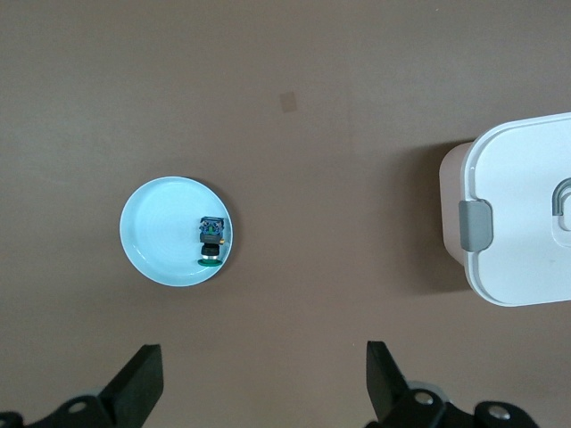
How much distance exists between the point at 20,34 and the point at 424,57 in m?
0.62

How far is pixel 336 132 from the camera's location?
0.55m

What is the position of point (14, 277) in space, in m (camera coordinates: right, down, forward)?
(-0.477, 0.105, 0.597)

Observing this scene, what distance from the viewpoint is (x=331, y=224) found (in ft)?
1.90

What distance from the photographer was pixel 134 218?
57.1 cm

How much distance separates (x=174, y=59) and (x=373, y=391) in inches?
21.71

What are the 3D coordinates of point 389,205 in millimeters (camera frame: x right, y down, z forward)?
(168, -20, 574)

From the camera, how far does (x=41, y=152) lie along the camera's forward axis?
1.840 feet

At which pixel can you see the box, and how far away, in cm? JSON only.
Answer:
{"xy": [517, 223], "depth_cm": 42.2}

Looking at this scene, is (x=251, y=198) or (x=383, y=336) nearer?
(x=251, y=198)

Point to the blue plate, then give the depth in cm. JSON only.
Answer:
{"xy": [161, 232], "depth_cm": 58.0}

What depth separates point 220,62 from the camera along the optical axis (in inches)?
21.12

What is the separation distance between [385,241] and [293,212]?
0.539 ft

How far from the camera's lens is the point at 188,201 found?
0.57m

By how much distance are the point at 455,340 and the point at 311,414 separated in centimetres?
29.6

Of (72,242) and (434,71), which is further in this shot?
(72,242)

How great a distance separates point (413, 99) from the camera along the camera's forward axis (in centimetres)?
54.5

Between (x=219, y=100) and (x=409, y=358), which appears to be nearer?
(x=219, y=100)

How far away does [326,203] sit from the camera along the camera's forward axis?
1.883 feet
